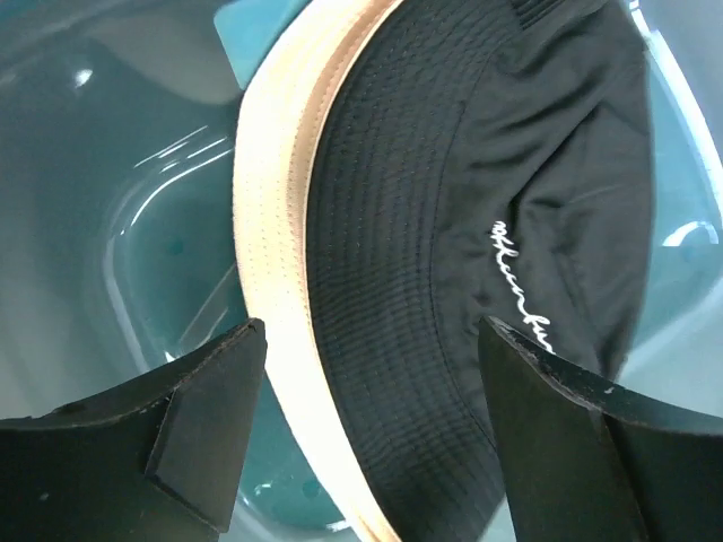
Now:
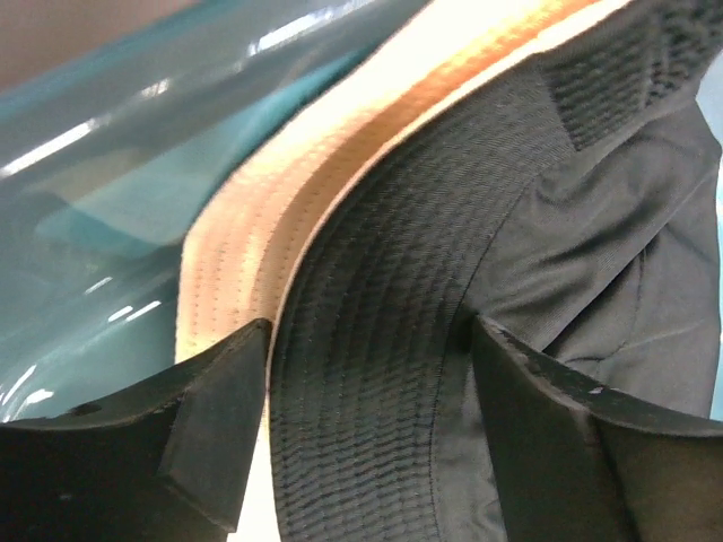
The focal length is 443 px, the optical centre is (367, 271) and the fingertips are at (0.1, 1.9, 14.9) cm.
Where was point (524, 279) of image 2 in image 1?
[495, 140]
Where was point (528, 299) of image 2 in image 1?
[499, 157]
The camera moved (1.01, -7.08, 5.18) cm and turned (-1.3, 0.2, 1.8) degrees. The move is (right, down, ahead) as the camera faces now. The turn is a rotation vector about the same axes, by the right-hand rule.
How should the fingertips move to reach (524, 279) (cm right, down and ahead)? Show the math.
Same point in image 1: (495, 140)
Lens distortion: small
Corrected for the turn = (495, 140) rotated by (1.3, -0.2, -1.8) degrees = (490, 125)
Disparity in y = 125 - 279 = -154 px
Pixels from centre = 125 - 271 = -146 px
Depth = (focal length × move down - pixels from centre × move ahead) / disparity = (443 × (-7.08) - (-146) × 5.18) / (-154) = (-3136.44 - (-756.28)) / (-154) = -2380.16 / (-154) = 15.5 cm
Right of the camera = (x - centre x) × depth / focal length = (524 - 367) × 15.5 / 443 = 5.5 cm
Down from the camera = (y - centre y) × depth / focal length = (279 - 271) × 15.5 / 443 = 0.3 cm
From the fingertips = (right, down, depth) - fingertips = (5.5, 0.3, 15.5) - (0.1, 1.9, 14.9) = (5.4, -1.6, 0.6) cm
Between the fingers? no
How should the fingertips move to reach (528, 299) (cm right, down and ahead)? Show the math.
Same point in image 1: (499, 157)
Lens distortion: small
Corrected for the turn = (499, 157) rotated by (1.3, -0.2, -1.8) degrees = (494, 142)
Disparity in y = 142 - 299 = -157 px
Pixels from centre = 142 - 271 = -129 px
Depth = (focal length × move down - pixels from centre × move ahead) / disparity = (443 × (-7.08) - (-129) × 5.18) / (-157) = (-3136.44 - (-668.22)) / (-157) = -2468.22 / (-157) = 15.7 cm
Right of the camera = (x - centre x) × depth / focal length = (528 - 367) × 15.7 / 443 = 5.7 cm
Down from the camera = (y - centre y) × depth / focal length = (299 - 271) × 15.7 / 443 = 1.0 cm
From the fingertips = (right, down, depth) - fingertips = (5.7, 1.0, 15.7) - (0.1, 1.9, 14.9) = (5.6, -0.9, 0.8) cm
Between the fingers? no
